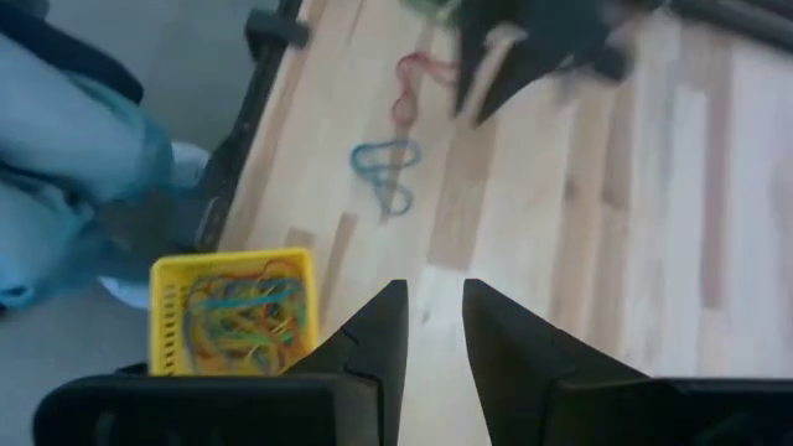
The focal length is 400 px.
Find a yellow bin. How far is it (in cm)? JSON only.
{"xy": [232, 314], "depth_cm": 32.8}
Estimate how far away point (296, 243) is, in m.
0.367
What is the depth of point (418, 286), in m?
0.380
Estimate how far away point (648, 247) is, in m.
0.438
